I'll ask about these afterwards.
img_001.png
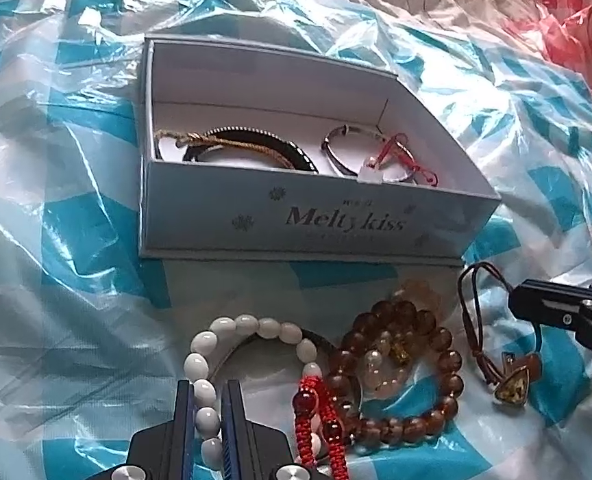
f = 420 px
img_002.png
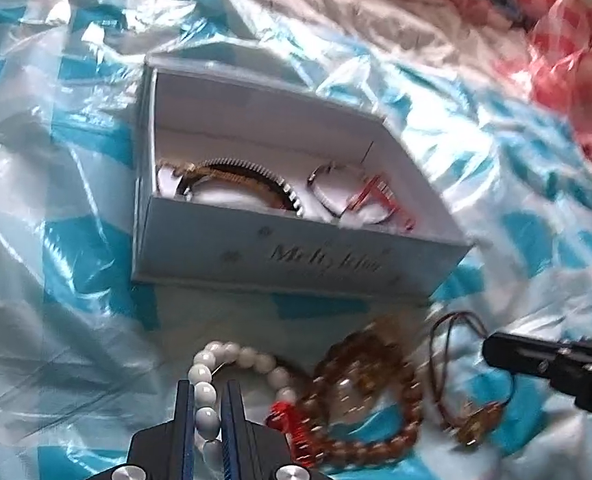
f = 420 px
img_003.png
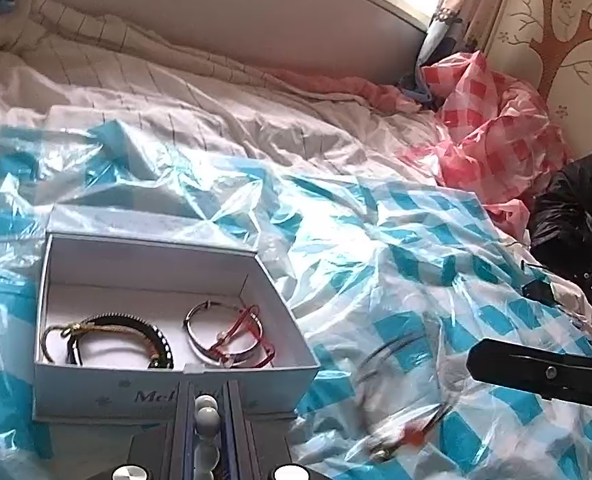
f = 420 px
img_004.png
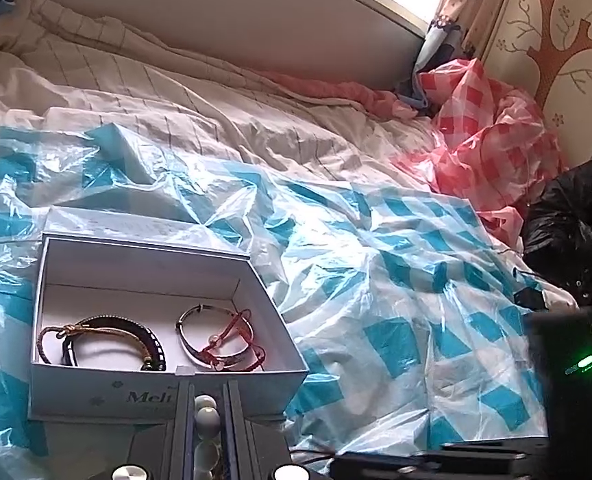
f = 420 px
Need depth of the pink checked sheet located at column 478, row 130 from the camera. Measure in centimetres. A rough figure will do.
around 117 centimetres

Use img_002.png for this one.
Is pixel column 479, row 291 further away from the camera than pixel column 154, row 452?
yes

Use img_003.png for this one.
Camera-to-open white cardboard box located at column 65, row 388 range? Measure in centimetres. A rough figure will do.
around 19 centimetres

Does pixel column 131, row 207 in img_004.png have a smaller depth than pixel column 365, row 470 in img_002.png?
no

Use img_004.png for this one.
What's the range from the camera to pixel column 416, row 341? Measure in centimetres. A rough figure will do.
around 39 centimetres

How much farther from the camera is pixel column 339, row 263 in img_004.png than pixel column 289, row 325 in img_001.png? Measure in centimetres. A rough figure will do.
31 centimetres

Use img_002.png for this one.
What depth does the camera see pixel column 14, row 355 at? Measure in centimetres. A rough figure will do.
around 12 centimetres

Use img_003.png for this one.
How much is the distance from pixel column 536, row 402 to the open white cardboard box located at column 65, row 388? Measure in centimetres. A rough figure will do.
around 43 centimetres

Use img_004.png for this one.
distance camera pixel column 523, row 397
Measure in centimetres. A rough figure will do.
around 40 centimetres

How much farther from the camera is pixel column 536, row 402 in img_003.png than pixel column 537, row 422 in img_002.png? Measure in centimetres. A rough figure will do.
15 centimetres

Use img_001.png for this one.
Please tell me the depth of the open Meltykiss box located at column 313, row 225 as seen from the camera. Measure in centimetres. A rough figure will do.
around 18 centimetres

